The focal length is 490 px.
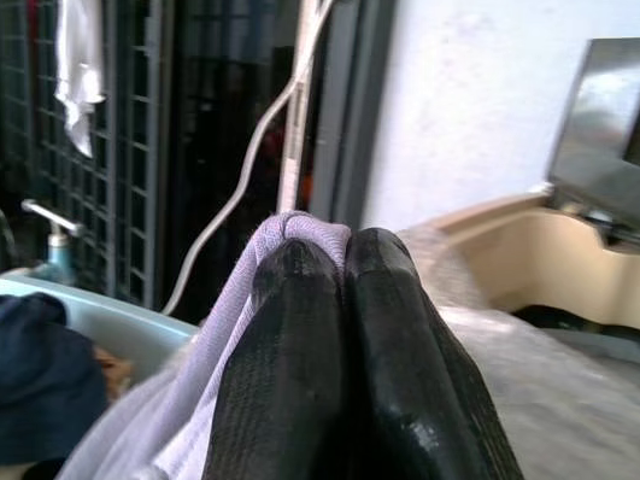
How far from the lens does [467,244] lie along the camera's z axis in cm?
35.9

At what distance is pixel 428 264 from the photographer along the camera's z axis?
0.30 metres

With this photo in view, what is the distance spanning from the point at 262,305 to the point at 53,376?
0.43 metres

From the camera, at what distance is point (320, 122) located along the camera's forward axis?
2.761 ft

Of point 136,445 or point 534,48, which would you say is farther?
point 534,48

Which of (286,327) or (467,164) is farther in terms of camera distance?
(467,164)

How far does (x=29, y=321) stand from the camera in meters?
0.44

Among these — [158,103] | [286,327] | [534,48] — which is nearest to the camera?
[286,327]

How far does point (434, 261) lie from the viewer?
302 millimetres

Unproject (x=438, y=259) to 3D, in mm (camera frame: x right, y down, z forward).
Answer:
(72, 12, 305)

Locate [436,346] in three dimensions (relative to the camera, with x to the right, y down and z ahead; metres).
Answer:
(0.015, 0.014, 0.066)

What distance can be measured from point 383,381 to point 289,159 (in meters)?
0.93

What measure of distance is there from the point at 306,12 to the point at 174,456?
887mm

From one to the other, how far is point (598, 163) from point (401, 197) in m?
0.31

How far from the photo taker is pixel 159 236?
1273 mm

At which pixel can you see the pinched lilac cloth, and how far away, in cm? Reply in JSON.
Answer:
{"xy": [292, 230], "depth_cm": 9.7}

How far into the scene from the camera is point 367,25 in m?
0.77

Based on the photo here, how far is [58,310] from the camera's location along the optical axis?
0.53 meters
